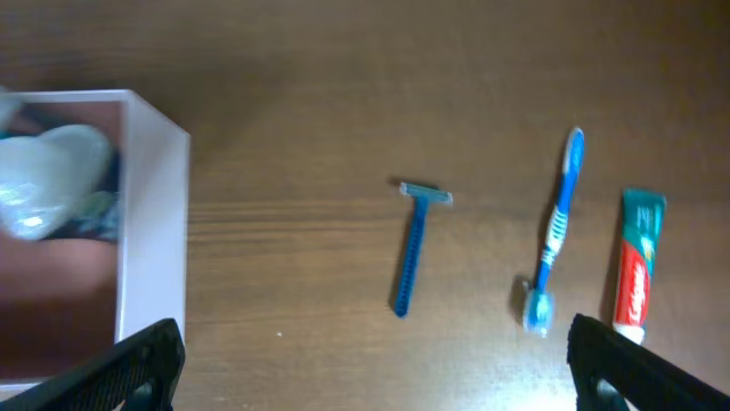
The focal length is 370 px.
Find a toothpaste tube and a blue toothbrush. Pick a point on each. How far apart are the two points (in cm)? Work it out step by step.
Toothpaste tube: at (645, 203), depth ~ 33.5 cm
Blue toothbrush: at (538, 313), depth ~ 30.7 cm
Difference across the image ~ 14.4 cm
Depth difference = 33.5 - 30.7 = 2.8 cm
Straight-line distance = sqrt(difference across the image**2 + depth difference**2) = sqrt(14.4**2 + 2.8**2) = 14.7 cm
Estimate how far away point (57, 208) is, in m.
0.233
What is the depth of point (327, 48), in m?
0.362
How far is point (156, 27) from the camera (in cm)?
36.1
